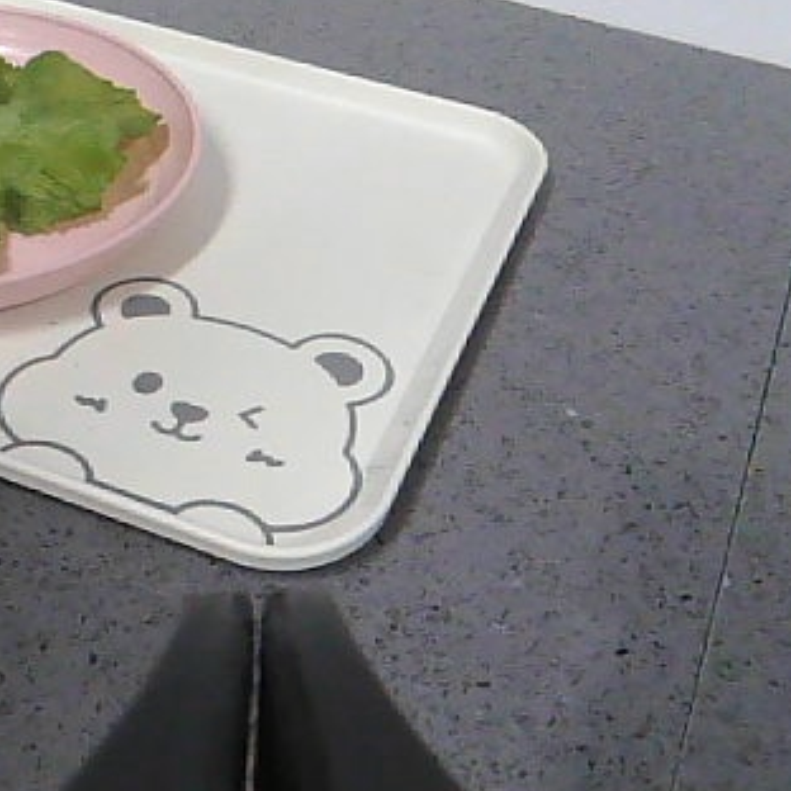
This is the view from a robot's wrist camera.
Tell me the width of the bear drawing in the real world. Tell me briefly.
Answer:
My estimate is 10.6cm.
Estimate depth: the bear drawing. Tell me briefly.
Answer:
38.6cm.
